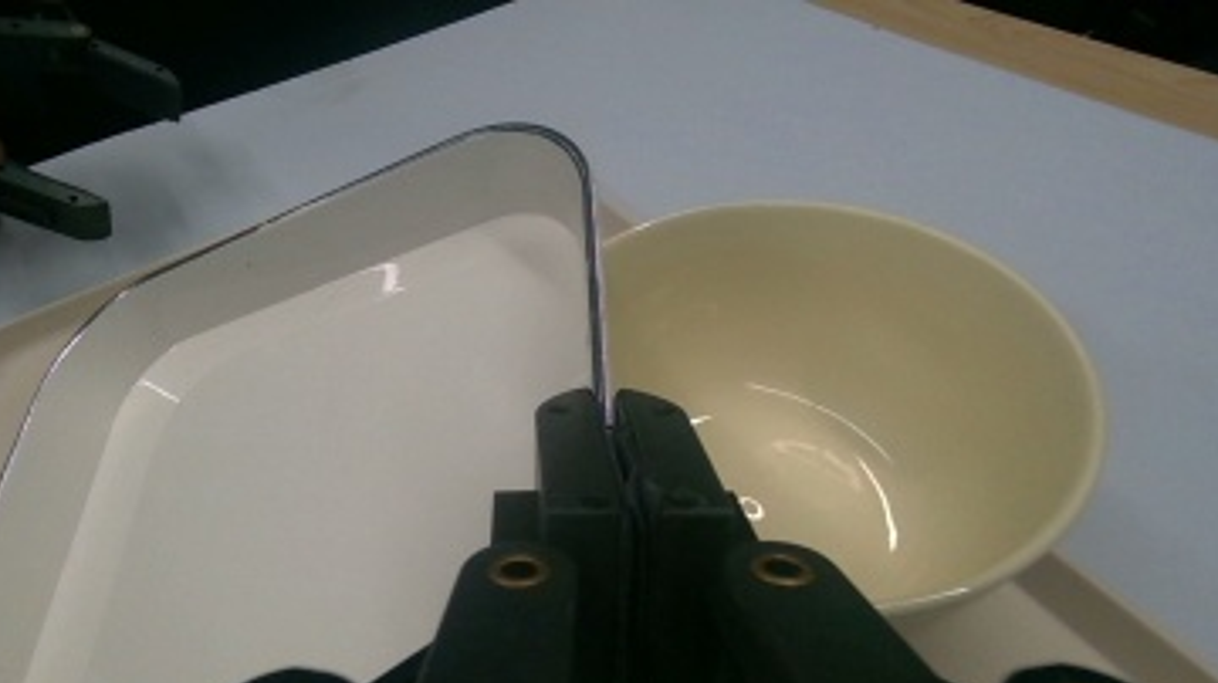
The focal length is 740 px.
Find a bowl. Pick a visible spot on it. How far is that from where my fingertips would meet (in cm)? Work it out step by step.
Where the fingertips would meet: at (598, 448), depth ≈ 11.2 cm
Bowl: at (871, 366), depth ≈ 21.1 cm
Ahead = object depth - fingertip depth = 21.1 - 11.2 = 9.9 cm
Right of the fingertips ≈ 8.6 cm
Down from the fingertips ≈ -1.8 cm
Straight-line distance = √(ahead² + right² + down²) = √(9.9² + 8.6² + (-1.8)²) = 13.2 cm
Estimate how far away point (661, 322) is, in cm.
21.9
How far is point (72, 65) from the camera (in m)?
0.32
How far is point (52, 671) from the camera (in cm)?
18.8
